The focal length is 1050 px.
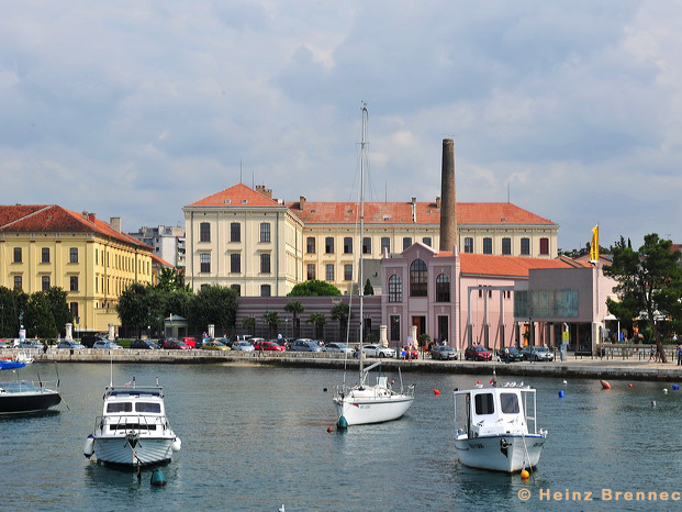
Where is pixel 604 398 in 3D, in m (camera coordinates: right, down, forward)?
(15.40, 8.31, 61.39)

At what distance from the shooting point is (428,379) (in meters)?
74.2

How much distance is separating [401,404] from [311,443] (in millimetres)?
7871

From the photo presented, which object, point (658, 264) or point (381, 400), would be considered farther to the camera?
point (658, 264)

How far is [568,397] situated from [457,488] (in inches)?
1127

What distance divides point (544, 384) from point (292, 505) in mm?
40375

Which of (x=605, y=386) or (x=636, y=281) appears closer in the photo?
(x=605, y=386)

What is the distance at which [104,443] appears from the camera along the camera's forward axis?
3730 cm

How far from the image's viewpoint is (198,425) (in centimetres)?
4947

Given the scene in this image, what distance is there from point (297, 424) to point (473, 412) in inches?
572

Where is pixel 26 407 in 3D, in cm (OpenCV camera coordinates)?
(-1626, 782, 5414)

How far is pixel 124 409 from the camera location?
38.7m

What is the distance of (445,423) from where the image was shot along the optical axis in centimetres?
5055

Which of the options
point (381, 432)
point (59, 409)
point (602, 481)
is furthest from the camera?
point (59, 409)

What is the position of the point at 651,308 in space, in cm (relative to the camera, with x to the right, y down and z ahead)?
(2321, 390, 7852)

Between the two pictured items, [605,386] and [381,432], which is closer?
[381,432]

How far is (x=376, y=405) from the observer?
49.3 m

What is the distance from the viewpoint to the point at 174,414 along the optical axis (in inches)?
2105

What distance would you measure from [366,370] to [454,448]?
10.5 meters

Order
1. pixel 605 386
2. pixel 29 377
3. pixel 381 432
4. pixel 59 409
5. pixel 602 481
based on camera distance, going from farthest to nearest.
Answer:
pixel 29 377 > pixel 605 386 > pixel 59 409 > pixel 381 432 > pixel 602 481

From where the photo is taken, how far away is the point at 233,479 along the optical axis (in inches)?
1431

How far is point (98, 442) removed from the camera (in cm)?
3739

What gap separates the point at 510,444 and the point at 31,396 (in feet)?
93.0
